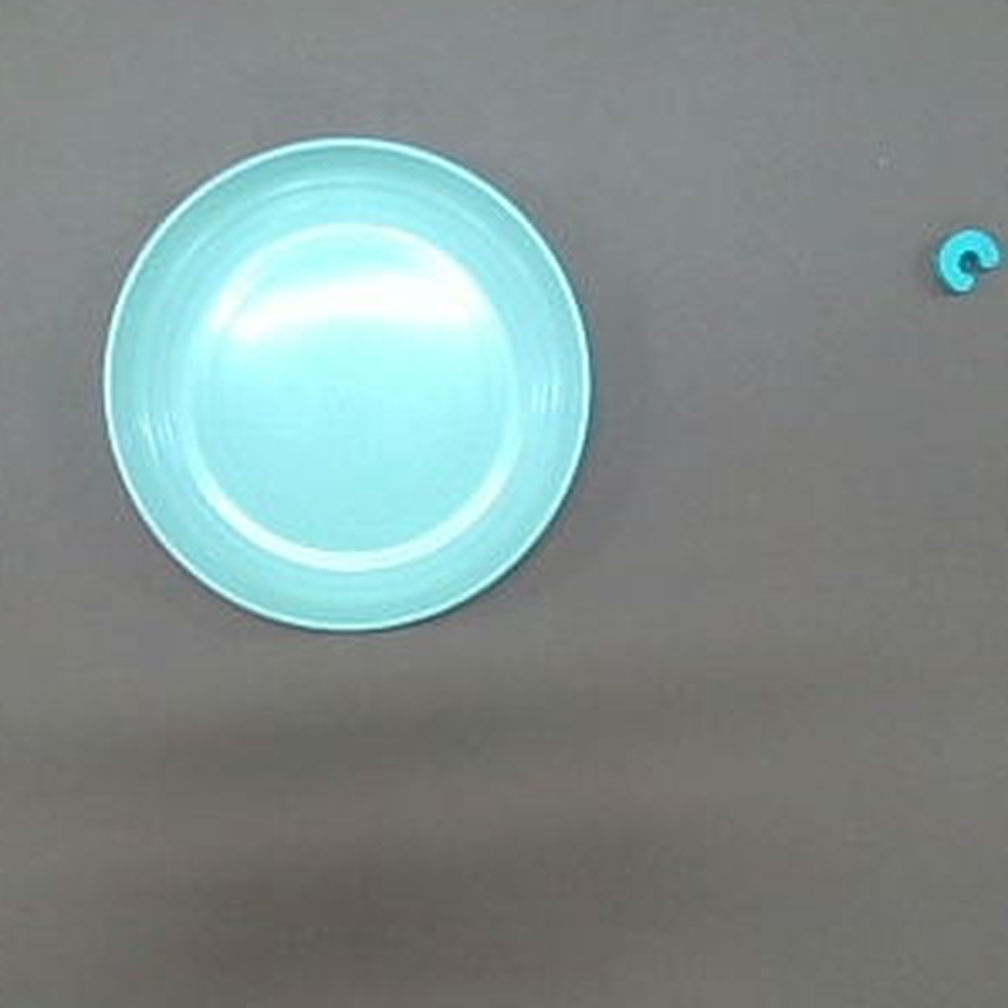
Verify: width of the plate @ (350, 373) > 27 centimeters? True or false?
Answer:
false
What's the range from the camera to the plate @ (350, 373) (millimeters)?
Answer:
549
